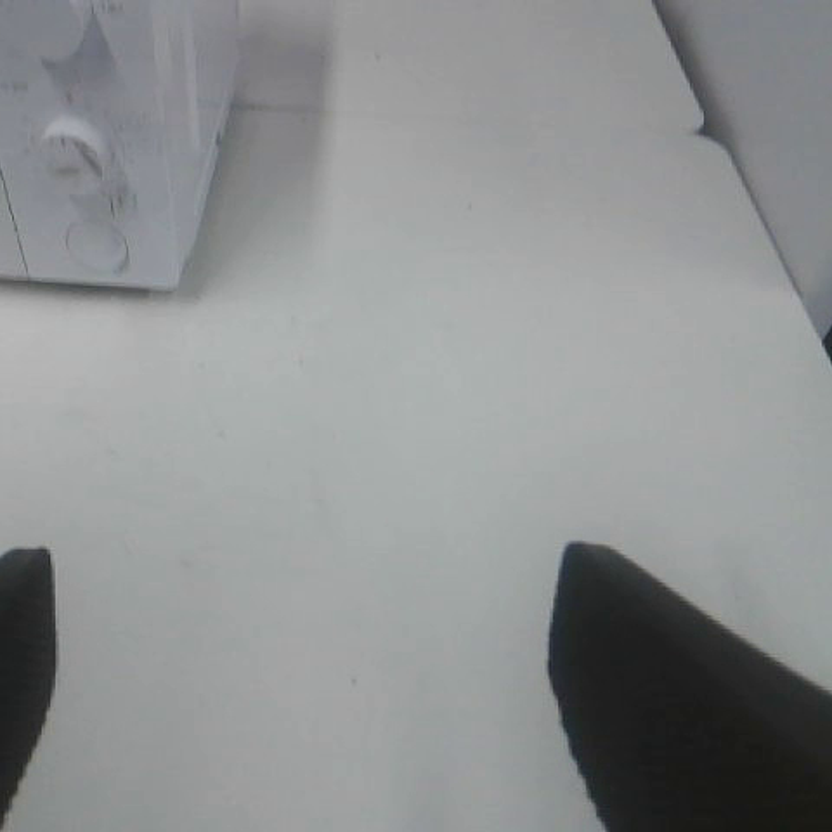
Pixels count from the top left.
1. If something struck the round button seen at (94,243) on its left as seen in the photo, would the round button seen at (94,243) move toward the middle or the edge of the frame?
the middle
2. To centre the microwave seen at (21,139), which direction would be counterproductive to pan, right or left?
right
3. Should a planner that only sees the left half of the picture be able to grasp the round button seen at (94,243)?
yes
